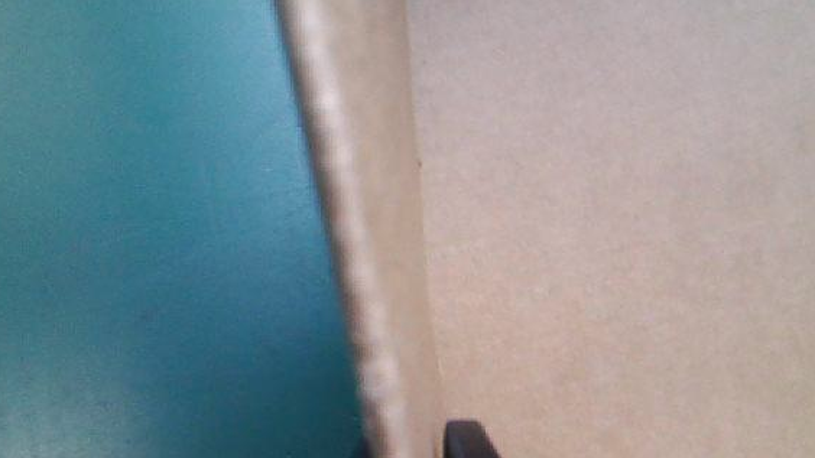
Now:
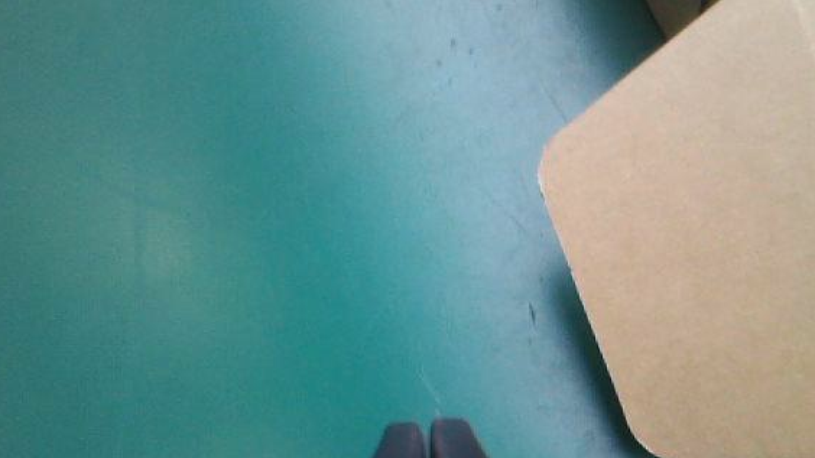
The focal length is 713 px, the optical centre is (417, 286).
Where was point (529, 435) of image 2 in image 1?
out of view
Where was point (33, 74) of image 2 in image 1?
out of view
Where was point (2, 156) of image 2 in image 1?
out of view
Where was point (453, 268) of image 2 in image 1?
out of view
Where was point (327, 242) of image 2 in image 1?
out of view
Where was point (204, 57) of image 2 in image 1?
out of view
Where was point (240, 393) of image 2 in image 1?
out of view
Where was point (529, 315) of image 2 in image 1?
out of view
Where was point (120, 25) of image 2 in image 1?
out of view
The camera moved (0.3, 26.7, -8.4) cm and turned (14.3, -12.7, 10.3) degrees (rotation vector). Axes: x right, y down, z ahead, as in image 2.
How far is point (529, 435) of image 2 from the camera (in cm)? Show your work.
In image 1: out of view, so can't triangulate
Depth by eye ≈ 30.1 cm
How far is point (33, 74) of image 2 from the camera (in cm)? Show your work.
In image 1: out of view, so can't triangulate
Depth by eye ≈ 39.4 cm
